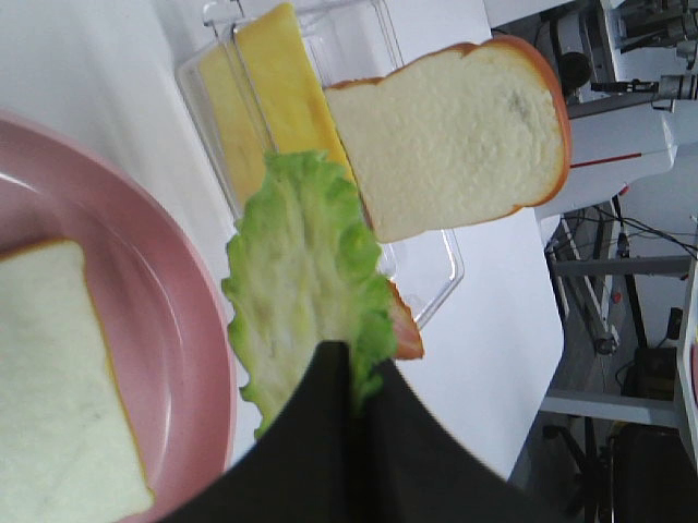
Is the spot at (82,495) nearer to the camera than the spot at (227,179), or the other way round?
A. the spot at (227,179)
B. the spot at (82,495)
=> B
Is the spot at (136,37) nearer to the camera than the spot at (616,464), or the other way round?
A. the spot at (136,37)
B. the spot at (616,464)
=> A
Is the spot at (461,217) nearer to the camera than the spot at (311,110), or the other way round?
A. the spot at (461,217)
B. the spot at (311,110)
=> B
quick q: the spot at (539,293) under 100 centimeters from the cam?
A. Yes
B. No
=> A
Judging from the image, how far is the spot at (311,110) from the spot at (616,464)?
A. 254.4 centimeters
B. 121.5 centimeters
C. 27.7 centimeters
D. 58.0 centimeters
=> A
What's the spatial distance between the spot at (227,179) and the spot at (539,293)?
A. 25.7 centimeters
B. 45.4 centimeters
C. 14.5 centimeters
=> B
